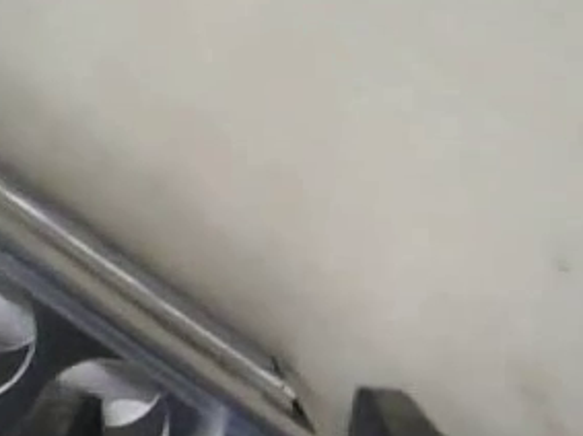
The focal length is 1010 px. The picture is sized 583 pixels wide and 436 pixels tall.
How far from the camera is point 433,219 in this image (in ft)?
0.826

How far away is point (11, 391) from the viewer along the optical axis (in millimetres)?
159

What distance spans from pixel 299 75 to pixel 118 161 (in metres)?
0.049

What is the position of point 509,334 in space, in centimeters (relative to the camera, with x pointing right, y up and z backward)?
(5.4, -2.9, -25.6)

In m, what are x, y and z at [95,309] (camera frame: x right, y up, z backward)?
(-0.031, -0.015, -0.160)

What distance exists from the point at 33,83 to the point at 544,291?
5.30 inches

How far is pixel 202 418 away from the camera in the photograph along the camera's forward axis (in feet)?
0.533

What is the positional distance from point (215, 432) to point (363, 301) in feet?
0.309

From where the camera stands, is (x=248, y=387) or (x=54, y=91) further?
(x=54, y=91)

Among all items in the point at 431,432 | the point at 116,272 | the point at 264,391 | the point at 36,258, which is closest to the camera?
the point at 431,432

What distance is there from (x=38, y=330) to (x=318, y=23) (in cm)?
11.8

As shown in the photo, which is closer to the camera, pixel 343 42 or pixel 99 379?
pixel 99 379

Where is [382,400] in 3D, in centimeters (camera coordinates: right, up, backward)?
(1.0, -2.0, -11.5)

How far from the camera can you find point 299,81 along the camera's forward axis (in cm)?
24.6

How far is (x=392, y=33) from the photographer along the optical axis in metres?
0.248

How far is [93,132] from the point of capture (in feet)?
0.792

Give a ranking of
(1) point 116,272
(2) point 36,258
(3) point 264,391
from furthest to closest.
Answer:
(1) point 116,272 → (3) point 264,391 → (2) point 36,258

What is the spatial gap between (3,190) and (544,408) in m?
0.142

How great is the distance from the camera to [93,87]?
0.790 ft

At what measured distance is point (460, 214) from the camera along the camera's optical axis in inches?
9.94

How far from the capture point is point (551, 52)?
252 mm

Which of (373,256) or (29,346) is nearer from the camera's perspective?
(29,346)

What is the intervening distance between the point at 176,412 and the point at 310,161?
0.326 ft
